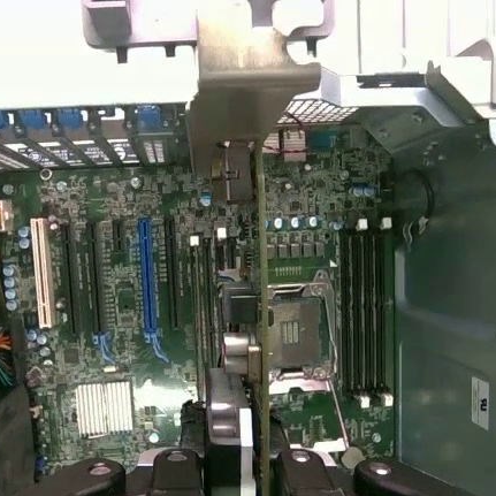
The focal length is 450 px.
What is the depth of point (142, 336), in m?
0.371
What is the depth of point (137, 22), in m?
0.365
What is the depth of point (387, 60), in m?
0.385
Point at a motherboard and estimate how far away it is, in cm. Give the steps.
Position in the image: (124, 256)
Edges: (12, 314), (391, 291)
Size in pixels = sqrt((391 - 12)^2 + (314 - 291)^2) = 380 px
Real size: about 31.4 cm
Distance = focal length * real size / size in pixels = 450 * 31.4 / 380 = 37.2 cm
